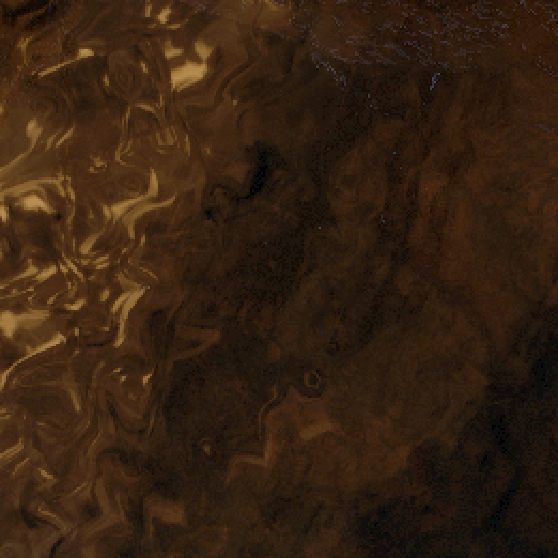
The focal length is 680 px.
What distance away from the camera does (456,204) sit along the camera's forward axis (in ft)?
14.1

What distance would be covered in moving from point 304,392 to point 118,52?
2.58 m

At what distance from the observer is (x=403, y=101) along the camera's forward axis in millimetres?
4399

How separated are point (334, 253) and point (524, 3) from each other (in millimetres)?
1959

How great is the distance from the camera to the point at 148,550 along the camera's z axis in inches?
179

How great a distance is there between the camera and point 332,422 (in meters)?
4.68

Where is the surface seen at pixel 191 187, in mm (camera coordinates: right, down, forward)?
(-611, -583, 5003)

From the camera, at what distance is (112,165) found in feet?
16.5

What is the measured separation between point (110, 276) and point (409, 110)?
2.27 m

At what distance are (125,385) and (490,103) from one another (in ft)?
9.78

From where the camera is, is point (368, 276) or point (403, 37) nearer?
point (403, 37)

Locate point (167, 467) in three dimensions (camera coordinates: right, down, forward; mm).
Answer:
(-784, 1333, 4636)

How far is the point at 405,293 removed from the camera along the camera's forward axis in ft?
14.9

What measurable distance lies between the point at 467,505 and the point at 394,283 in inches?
67.3

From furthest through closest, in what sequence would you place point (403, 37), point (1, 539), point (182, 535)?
point (1, 539) → point (182, 535) → point (403, 37)

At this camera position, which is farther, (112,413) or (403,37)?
(112,413)

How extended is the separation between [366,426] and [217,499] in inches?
46.0

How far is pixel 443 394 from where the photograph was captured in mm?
4648

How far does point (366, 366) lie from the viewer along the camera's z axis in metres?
4.60

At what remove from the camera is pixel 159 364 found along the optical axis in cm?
486

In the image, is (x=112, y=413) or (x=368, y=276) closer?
(x=368, y=276)

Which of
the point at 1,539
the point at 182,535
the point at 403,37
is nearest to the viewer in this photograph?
the point at 403,37

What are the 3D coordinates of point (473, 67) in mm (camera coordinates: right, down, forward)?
(1051, -1084, 4073)
